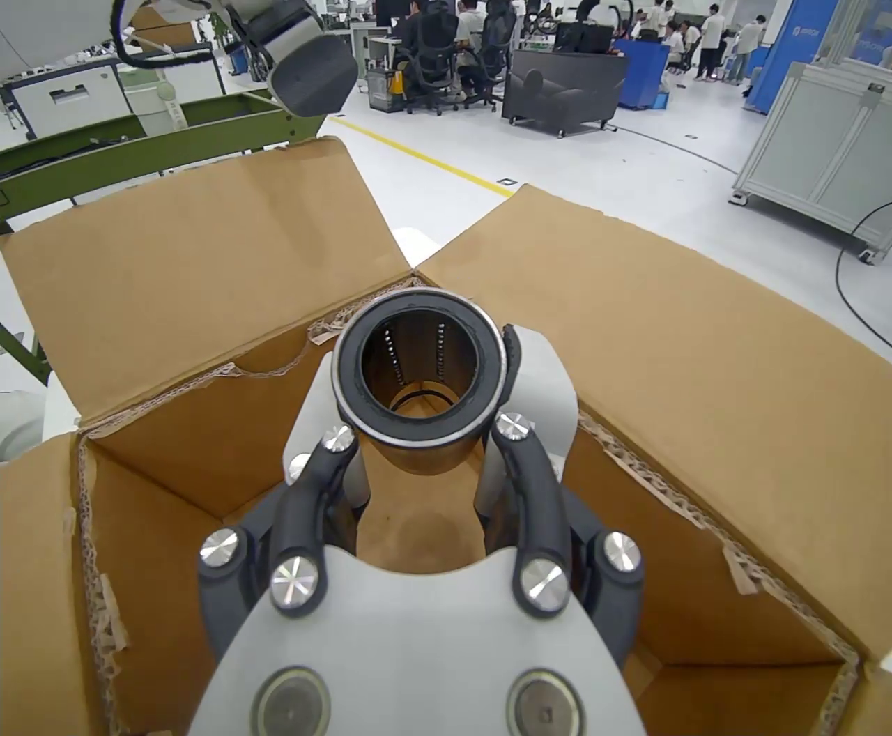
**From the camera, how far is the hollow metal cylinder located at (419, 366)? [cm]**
Close to 12.3cm.

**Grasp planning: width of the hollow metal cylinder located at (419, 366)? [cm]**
Around 4.8cm across.

